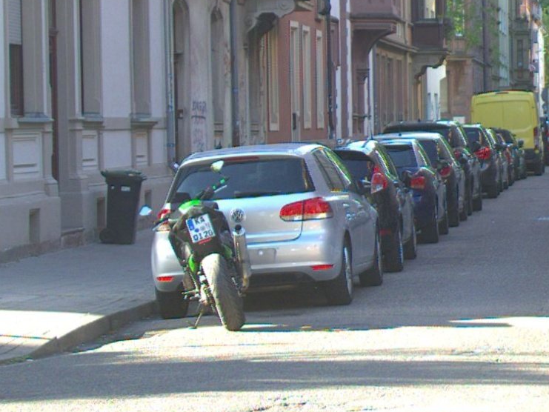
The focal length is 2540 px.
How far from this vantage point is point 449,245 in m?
33.5

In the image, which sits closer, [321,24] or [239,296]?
[239,296]

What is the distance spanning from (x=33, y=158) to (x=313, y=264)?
23.1 feet

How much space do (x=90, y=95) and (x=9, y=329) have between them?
11.4m

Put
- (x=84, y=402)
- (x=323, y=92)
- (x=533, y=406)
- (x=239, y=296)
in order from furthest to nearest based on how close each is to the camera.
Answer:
(x=323, y=92), (x=239, y=296), (x=84, y=402), (x=533, y=406)

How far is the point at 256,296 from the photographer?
65.5 feet

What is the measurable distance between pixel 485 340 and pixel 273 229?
141 inches

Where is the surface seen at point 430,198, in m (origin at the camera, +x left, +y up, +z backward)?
(-1.77, 0.08, -28.74)

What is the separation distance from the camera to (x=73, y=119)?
30.2 meters

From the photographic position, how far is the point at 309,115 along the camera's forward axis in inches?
2055

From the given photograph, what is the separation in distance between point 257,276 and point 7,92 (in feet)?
24.7

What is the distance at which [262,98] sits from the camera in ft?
148

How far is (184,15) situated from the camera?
3791 cm

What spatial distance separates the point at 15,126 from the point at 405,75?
157 feet

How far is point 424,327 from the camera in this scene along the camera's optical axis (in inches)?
810

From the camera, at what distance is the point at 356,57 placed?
62.7 m

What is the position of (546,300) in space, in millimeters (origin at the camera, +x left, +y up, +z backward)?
(-2490, -862, -23190)

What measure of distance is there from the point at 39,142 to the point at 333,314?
681 centimetres

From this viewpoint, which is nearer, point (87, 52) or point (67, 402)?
point (67, 402)

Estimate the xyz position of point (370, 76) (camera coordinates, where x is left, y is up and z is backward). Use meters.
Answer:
(-2.43, 3.23, -63.97)

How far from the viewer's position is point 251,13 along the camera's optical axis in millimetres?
44739

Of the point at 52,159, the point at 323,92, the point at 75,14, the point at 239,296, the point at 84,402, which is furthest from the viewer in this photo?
the point at 323,92

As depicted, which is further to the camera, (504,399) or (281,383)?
(281,383)
